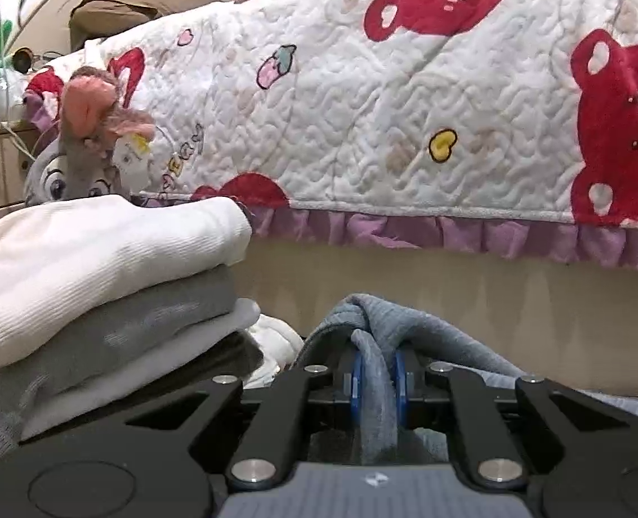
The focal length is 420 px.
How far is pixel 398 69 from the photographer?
1.556 feet

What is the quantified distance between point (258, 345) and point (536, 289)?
1.150 feet

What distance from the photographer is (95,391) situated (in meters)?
0.314

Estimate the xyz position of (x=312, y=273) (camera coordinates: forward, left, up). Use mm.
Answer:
(616, 10, -21)

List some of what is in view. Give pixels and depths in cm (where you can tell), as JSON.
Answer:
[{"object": "bear-print quilt", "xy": [481, 117], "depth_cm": 43.3}, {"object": "grey garment", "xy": [481, 353]}]

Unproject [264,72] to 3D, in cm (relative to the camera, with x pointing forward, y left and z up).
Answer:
(57.3, 8.6, 27.3)

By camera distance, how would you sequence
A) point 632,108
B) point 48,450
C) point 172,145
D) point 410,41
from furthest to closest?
point 172,145 → point 410,41 → point 632,108 → point 48,450

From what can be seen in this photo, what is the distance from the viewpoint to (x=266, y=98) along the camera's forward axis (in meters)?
0.574

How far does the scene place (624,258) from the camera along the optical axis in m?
0.373

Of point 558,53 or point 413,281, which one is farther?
point 413,281

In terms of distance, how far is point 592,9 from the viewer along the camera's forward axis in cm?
34.5

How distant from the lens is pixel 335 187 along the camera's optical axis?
0.541m

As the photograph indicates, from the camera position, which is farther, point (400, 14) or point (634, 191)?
point (400, 14)

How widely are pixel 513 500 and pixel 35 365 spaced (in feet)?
1.136

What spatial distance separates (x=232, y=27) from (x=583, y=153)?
55.7 cm

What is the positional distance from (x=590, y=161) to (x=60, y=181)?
2.521 feet

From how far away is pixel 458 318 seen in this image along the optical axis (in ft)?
1.718

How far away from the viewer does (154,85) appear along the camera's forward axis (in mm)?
695
